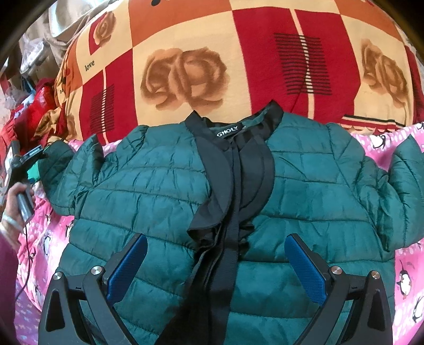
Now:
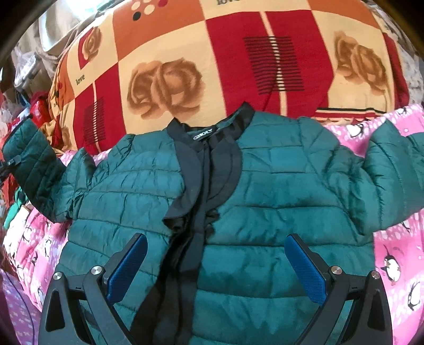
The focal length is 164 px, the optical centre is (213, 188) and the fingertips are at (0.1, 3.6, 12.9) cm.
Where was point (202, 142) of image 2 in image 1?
[227, 140]
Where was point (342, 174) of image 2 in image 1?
[371, 188]
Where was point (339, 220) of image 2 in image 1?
[368, 236]
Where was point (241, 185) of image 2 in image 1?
[275, 194]
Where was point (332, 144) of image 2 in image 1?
[361, 155]
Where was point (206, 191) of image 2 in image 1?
[238, 199]
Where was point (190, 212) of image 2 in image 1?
[222, 223]
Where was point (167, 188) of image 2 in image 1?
[190, 191]
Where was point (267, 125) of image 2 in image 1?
[297, 128]
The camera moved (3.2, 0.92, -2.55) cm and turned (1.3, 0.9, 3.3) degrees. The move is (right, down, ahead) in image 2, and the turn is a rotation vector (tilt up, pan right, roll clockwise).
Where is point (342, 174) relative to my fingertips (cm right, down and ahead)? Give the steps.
In image 1: (371, 188)
Lens distortion: too large to triangulate
Depth: about 16.3 cm
Right of the camera: about 16.7 cm
Down from the camera: about -1.7 cm
Offset = (right, down, depth) - fingertips = (16.7, -1.7, 16.3) - (0.1, 3.6, 12.9) = (16.6, -5.3, 3.4) cm
Would closing now pinch that exact spot? no
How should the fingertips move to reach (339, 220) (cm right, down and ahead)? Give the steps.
In image 1: (368, 236)
Lens distortion: too large to triangulate
Depth: about 14.1 cm
Right of the camera: about 14.1 cm
Down from the camera: about 3.6 cm
Offset = (right, down, depth) - fingertips = (14.1, 3.6, 14.1) - (0.1, 3.6, 12.9) = (14.0, 0.0, 1.2) cm
Would closing now pinch that exact spot? no
